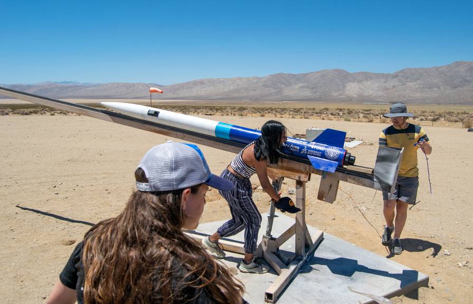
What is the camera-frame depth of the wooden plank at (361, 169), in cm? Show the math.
Edge pixels: (345, 166), (373, 171)
Real size across the line of sight ≈ 29.3 cm
Size in the image = √((373 - 345)² + (171 - 166)²) = 28 px
Focal length ≈ 350 px
Depth = focal length × real size / size in the image = 350 × 29.3 / 28 = 366.2 cm
